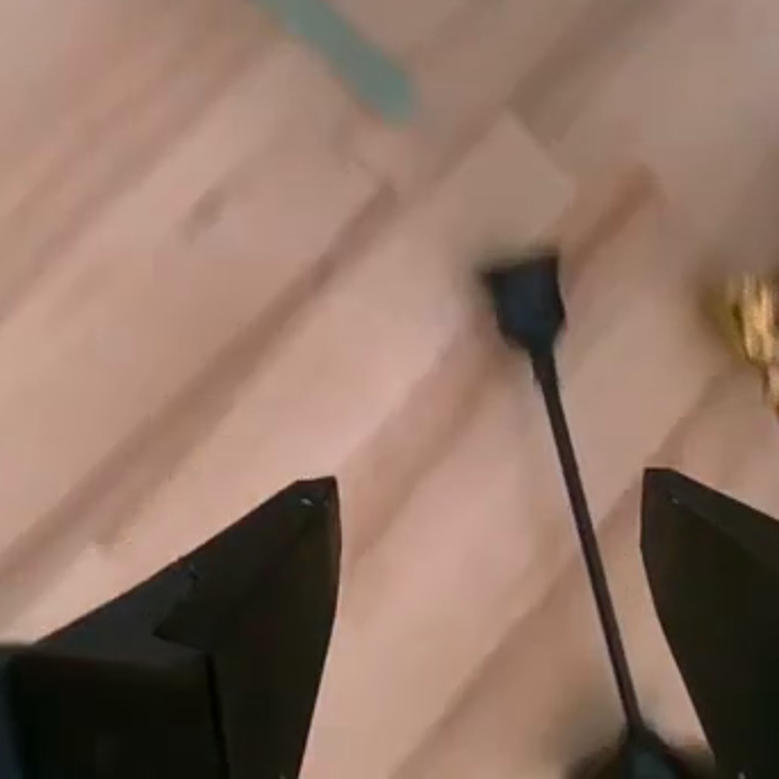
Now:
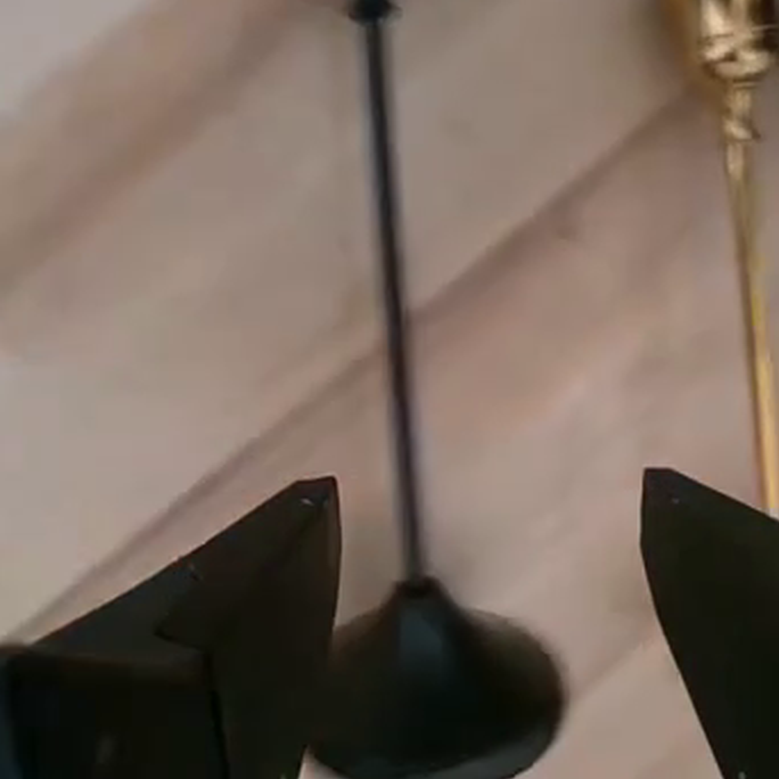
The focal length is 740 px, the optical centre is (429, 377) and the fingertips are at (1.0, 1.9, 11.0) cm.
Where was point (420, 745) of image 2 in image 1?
out of view
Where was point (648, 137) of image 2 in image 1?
[716, 398]
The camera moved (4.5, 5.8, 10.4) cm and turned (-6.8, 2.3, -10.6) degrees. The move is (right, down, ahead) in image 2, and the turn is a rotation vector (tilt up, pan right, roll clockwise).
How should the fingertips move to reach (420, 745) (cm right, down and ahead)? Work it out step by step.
In image 1: out of view, so can't triangulate
Depth by eye ≈ 16.4 cm
Right of the camera = (x - centre x) · depth / focal length = (420 - 429) · 16.4 / 740 = -0.2 cm
Down from the camera = (y - centre y) · depth / focal length = (745 - 377) · 16.4 / 740 = 8.2 cm
From the fingertips = (right, down, depth) - fingertips = (-0.2, 8.2, 16.4) - (1.0, 1.9, 11.0) = (-1.2, 6.3, 5.4) cm
Between the fingers? no
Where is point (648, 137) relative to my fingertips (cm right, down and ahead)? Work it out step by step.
In image 1: (716, 398)
Lens distortion: small
Corrected for the turn = (716, 398) rotated by (6.8, -2.3, 10.6) degrees = (682, 360)
Shift in y = 360 - 137 = 223 px
Pixels from centre = 360 - 377 = -17 px
Depth = (focal length · move down - pixels from centre · move ahead) / shift = (740 · 5.8 - (-17) · 10.4) / 223 = (4292 - (-176.8)) / 223 = 4468.8 / 223 = 20.0 cm
Right of the camera = (x - centre x) · depth / focal length = (648 - 429) · 20.0 / 740 = 5.9 cm
Down from the camera = (y - centre y) · depth / focal length = (137 - 377) · 20.0 / 740 = -6.5 cm
From the fingertips = (right, down, depth) - fingertips = (5.9, -6.5, 20.0) - (1.0, 1.9, 11.0) = (4.9, -8.4, 9.0) cm
Between the fingers? no
